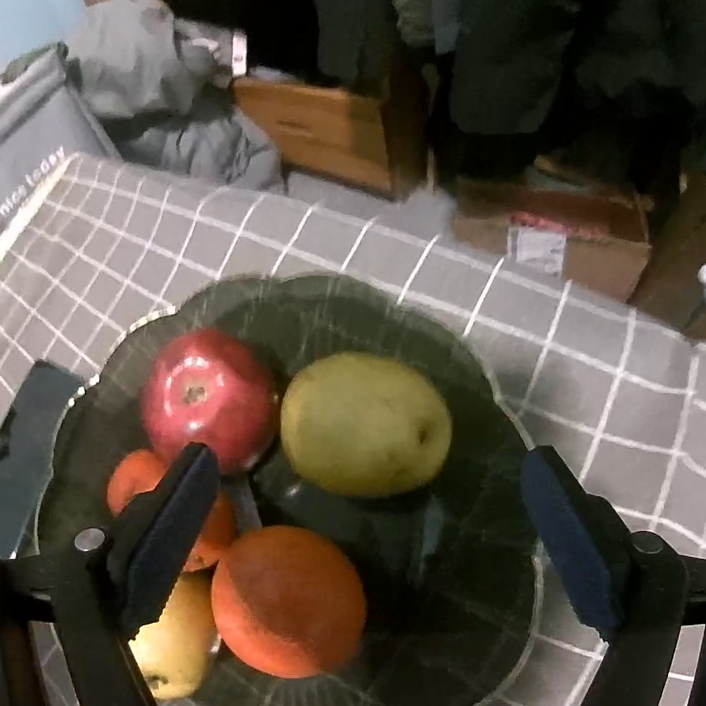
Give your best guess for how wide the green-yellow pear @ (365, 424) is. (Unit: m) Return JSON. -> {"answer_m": 0.073}
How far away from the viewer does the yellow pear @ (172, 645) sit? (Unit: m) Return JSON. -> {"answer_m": 0.133}
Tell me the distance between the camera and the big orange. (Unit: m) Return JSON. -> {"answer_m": 0.135}
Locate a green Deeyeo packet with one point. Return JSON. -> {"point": null}
